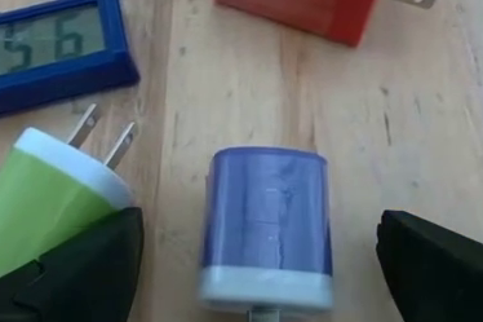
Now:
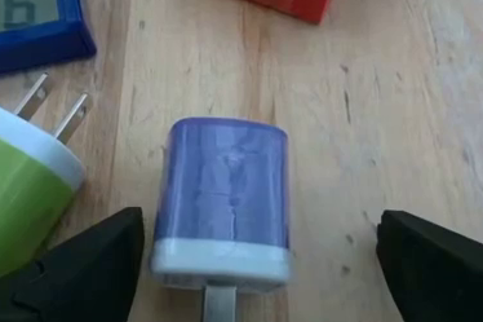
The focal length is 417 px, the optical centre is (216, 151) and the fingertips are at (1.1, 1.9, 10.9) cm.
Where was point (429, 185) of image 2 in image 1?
[474, 208]
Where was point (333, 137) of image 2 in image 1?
[374, 160]
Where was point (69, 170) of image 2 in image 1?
[118, 195]
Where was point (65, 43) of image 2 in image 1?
[111, 72]
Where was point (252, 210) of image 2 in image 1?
[295, 238]
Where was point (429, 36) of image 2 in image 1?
[469, 55]
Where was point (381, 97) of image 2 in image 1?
[422, 119]
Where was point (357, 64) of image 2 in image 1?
[396, 85]
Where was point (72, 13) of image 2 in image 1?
[118, 44]
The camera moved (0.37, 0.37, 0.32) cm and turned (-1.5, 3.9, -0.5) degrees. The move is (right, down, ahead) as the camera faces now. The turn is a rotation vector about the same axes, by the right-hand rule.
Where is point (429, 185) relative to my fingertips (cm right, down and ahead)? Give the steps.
Match in image 1: (474, 208)
Lens distortion: small
Without the rotation = (474, 208) rotated by (1.5, -3.9, 0.5) degrees = (435, 197)
Parallax in y = 197 - 185 = 12 px
Pixels from centre = 197 - 151 = 46 px
Depth = (focal length * move down - pixels from centre * move ahead) / parallax = (417 * 0.37 - 46 * 0.32) / 12 = (154.29 - 14.72) / 12 = 139.57 / 12 = 11.6 cm
Right of the camera = (x - centre x) * depth / focal length = (429 - 216) * 11.6 / 417 = 5.9 cm
Down from the camera = (y - centre y) * depth / focal length = (185 - 151) * 11.6 / 417 = 0.9 cm
From the fingertips = (right, down, depth) - fingertips = (5.9, 0.9, 11.6) - (1.1, 1.9, 10.9) = (4.8, -1.0, 0.7) cm
Between the fingers? maybe
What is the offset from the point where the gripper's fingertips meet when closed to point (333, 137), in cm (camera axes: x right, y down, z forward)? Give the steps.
Match in image 1: (374, 160)
Lens distortion: small
Without the rotation = (374, 160) rotated by (1.5, -3.9, 0.5) degrees = (342, 150)
Parallax in y = 150 - 137 = 13 px
Pixels from centre = 150 - 151 = -1 px
Depth = (focal length * move down - pixels from centre * move ahead) / parallax = (417 * 0.37 - (-1) * 0.32) / 13 = (154.29 - (-0.32)) / 13 = 154.61 / 13 = 11.9 cm
Right of the camera = (x - centre x) * depth / focal length = (333 - 216) * 11.9 / 417 = 3.3 cm
Down from the camera = (y - centre y) * depth / focal length = (137 - 151) * 11.9 / 417 = -0.4 cm
From the fingertips = (right, down, depth) - fingertips = (3.3, -0.4, 11.9) - (1.1, 1.9, 10.9) = (2.2, -2.3, 1.0) cm
Between the fingers? no
